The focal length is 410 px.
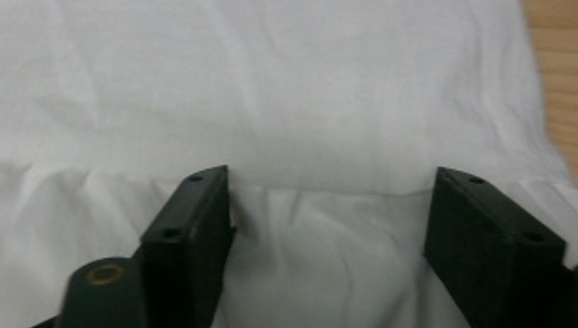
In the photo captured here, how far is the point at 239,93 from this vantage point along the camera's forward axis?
0.473 ft

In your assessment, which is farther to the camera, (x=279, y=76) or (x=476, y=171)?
(x=279, y=76)

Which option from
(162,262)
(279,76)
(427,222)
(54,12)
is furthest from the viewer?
(54,12)

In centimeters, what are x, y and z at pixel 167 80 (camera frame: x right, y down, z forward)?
(-4.5, -3.1, 15.4)

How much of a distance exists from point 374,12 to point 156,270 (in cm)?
12.9

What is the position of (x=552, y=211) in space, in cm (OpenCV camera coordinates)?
(6.1, 1.1, 9.4)

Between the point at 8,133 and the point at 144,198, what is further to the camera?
the point at 8,133

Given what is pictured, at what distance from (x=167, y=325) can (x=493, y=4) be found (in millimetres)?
152

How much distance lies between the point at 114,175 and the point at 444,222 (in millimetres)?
101

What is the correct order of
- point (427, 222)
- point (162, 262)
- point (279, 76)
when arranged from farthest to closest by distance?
point (279, 76), point (427, 222), point (162, 262)

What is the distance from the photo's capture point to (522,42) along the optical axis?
0.478 ft

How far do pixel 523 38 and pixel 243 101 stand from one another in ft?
0.333

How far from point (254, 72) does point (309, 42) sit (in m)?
0.025

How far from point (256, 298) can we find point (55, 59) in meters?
0.134

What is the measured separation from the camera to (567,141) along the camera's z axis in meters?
0.127

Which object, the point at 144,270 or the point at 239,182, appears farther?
the point at 239,182

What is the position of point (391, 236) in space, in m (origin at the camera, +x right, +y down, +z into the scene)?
(0.026, 0.018, 0.104)

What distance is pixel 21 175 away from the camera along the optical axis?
139 mm

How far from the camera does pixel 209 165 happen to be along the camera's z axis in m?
0.130

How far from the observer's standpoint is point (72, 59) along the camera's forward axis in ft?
0.545

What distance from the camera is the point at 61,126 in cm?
14.7

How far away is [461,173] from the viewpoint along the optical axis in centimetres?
9.6

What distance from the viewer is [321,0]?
16.6cm
